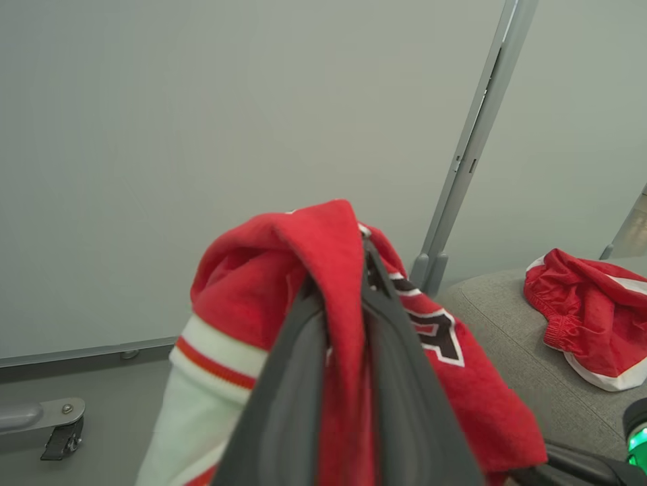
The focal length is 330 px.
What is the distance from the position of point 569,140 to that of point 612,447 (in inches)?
32.19

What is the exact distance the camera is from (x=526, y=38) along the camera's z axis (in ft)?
2.14

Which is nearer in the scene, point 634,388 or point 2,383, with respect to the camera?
point 634,388

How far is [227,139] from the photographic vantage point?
0.53m

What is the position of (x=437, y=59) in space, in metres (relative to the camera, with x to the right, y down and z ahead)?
(0.217, -0.346, 0.600)

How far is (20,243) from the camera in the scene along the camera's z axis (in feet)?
1.59

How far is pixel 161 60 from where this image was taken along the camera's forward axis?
1.442 ft

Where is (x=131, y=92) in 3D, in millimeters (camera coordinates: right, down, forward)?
(-260, -205, 445)

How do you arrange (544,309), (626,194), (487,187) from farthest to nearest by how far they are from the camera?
(626,194) > (487,187) > (544,309)

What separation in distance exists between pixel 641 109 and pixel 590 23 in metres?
0.45

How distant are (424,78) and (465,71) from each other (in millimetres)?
101

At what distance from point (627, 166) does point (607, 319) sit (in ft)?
3.36

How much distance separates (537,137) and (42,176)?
3.342 ft

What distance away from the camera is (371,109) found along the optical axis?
1.967 ft

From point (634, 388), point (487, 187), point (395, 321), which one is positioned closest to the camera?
point (395, 321)

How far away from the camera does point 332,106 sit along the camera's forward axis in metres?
0.57

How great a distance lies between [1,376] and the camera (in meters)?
0.60

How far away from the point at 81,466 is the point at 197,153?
1.696 ft

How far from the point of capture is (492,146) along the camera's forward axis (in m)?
0.77

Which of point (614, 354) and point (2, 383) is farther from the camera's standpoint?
point (2, 383)

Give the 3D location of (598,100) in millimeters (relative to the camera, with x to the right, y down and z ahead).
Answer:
(749, -386, 833)

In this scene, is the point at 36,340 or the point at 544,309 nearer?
the point at 544,309

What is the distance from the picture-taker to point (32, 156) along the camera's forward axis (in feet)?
1.44
